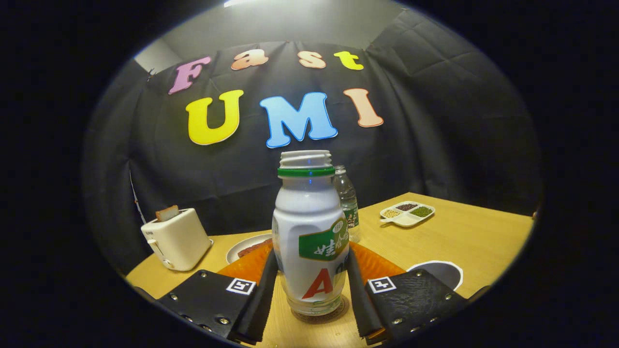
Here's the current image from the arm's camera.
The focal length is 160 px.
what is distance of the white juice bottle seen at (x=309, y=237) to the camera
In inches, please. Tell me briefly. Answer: I'd estimate 3.5 in.
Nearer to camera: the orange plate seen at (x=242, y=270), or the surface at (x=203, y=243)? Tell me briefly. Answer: I'd say the orange plate seen at (x=242, y=270).
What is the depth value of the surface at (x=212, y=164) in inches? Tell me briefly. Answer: 22.7 in or so.
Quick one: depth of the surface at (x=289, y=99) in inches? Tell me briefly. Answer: It's 26.8 in away.
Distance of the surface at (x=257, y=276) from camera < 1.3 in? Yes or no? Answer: no
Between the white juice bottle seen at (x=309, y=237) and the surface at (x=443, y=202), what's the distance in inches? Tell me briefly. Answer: ~22.9 in
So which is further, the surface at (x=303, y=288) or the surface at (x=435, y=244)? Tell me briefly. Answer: Farther: the surface at (x=435, y=244)
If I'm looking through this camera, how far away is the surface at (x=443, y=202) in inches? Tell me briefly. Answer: Estimated at 16.9 in.
